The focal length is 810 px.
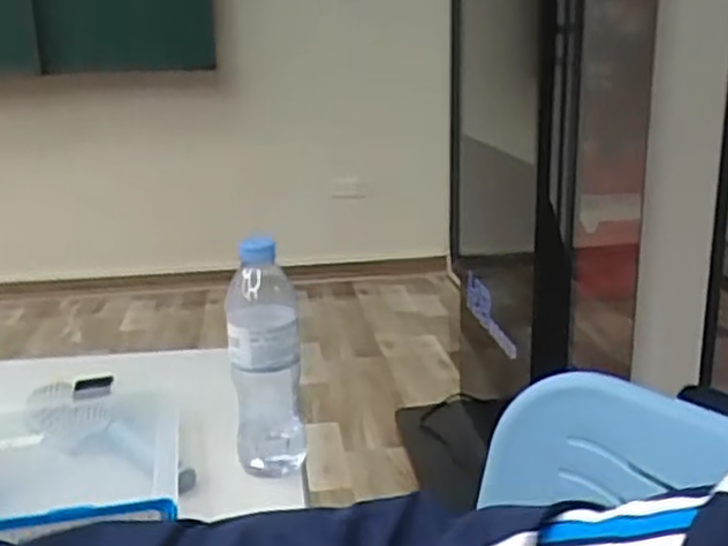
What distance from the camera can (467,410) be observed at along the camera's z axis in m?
2.097

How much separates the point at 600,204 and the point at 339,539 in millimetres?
2521

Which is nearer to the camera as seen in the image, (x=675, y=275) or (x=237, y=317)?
(x=237, y=317)

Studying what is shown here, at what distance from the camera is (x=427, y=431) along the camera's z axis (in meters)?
2.035

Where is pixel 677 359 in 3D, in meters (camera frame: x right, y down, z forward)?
(0.594, 0.165, 1.523)

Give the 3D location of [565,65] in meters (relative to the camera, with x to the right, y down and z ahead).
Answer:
(0.384, -0.396, 1.538)

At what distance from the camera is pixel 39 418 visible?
0.799m

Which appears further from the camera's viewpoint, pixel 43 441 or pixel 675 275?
pixel 675 275

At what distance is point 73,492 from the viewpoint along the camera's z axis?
75.1 centimetres

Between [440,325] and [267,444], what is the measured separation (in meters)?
2.002

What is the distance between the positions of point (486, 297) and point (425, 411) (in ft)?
1.387

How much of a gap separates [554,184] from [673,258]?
0.970 ft

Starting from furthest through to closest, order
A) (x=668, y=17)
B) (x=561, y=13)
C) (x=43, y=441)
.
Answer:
(x=561, y=13) → (x=668, y=17) → (x=43, y=441)

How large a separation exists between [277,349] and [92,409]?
0.237m

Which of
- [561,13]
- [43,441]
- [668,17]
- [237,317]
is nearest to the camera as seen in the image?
[237,317]

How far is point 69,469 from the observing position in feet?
2.490

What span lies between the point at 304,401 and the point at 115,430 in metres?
1.652

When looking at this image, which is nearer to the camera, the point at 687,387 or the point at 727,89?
the point at 727,89

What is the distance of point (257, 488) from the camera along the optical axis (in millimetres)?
720

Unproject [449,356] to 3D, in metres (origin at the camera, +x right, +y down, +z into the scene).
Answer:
(0.264, 0.257, 2.481)

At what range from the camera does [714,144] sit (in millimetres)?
1361

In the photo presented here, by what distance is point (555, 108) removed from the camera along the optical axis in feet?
4.848

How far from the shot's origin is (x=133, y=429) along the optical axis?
75.5cm
